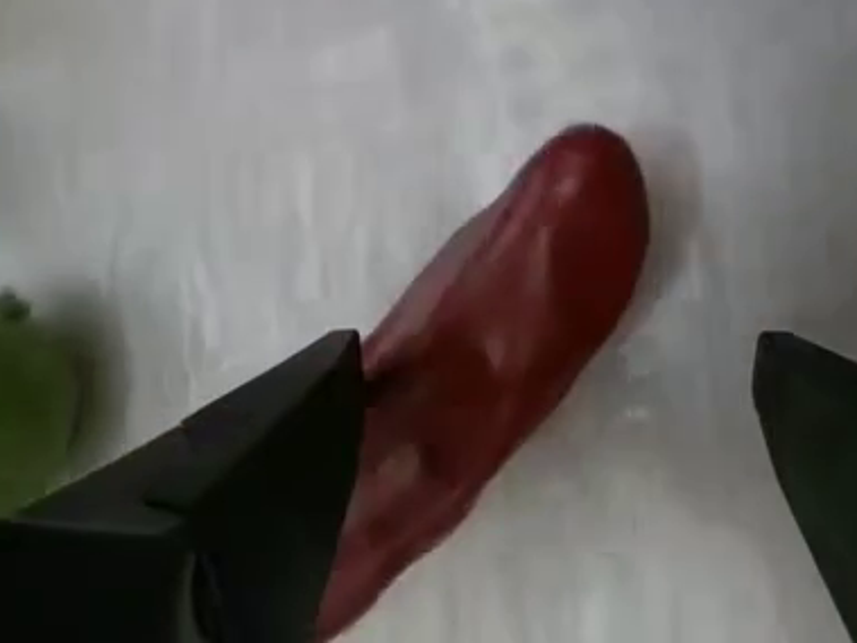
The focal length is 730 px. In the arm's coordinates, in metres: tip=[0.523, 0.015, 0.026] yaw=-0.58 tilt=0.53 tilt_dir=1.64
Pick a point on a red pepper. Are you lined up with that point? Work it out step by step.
Red pepper: pixel (509, 327)
Going straight down, the gripper lands at: (562, 369)
Error right in the picture: about -0.007 m
Error up in the picture: about 0.006 m
Picture right, in the arm's axes = (cos(yaw), sin(yaw)) = (cos(-0.58), sin(-0.58)) = (0.836, -0.548)
Picture up, in the arm's axes = (-sin(yaw), cos(yaw)) = (0.548, 0.836)
Move = error right * picture right + error up * picture up = -0.007 * (0.836, -0.548) + 0.006 * (0.548, 0.836) = (-0.003, 0.009) m
New position = tip + move = (0.523, 0.015) + (-0.003, 0.009) = (0.520, 0.024) m
Distance to move = sqrt((-0.003)^2 + 0.009^2) = 0.009 m
Lined up (within 0.02 m)? 0.009 < 0.02, so yes
